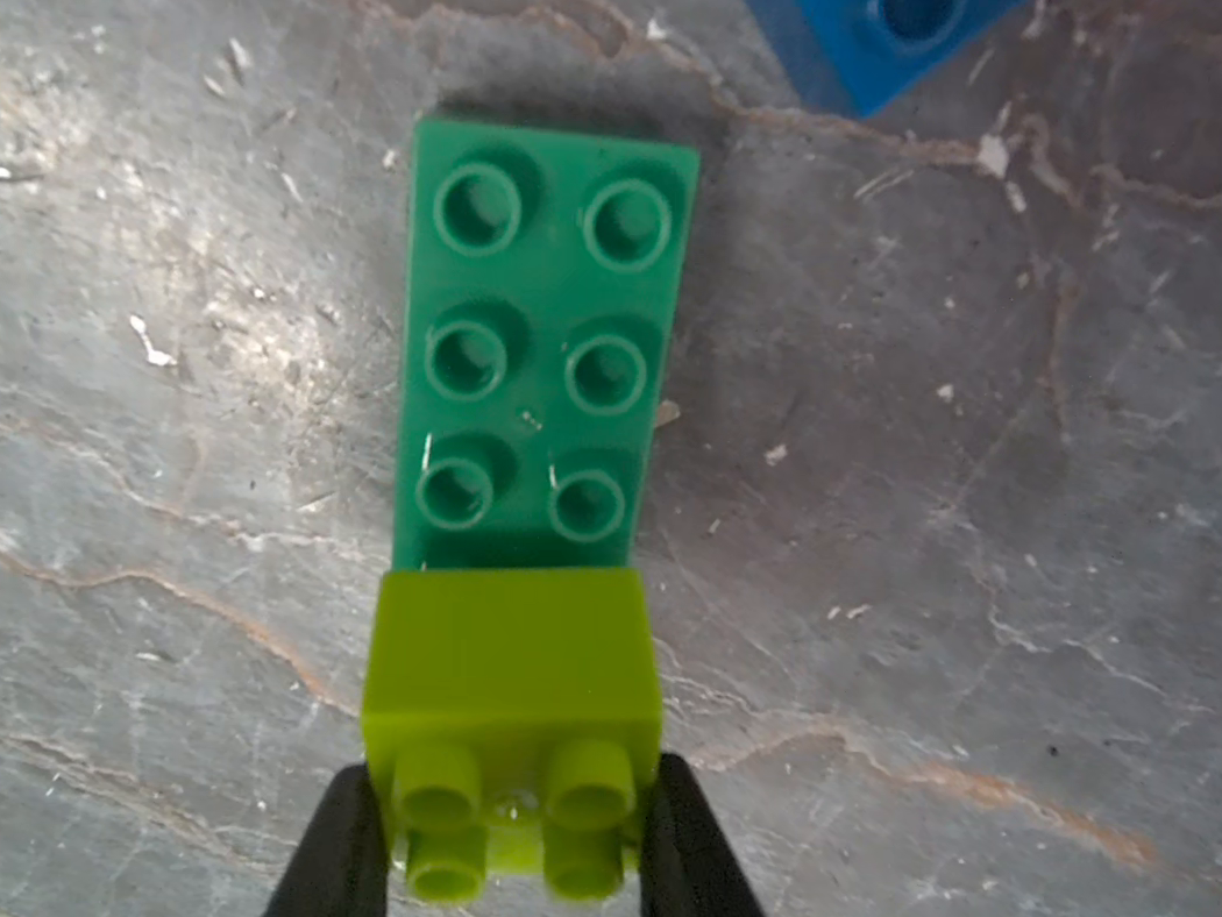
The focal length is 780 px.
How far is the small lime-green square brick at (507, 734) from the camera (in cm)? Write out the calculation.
Physical span ≈ 3.2 cm
Opposite edges: (363, 736), (660, 733)
Apparent span = √((660 - 363)² + (736 - 733)²) = 297 px
Depth = focal length × physical span / apparent span = 780 × 3.2 / 297 = 8.4 cm
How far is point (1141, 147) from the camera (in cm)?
10.4
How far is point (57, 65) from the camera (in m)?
0.101
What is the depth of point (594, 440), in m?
0.096
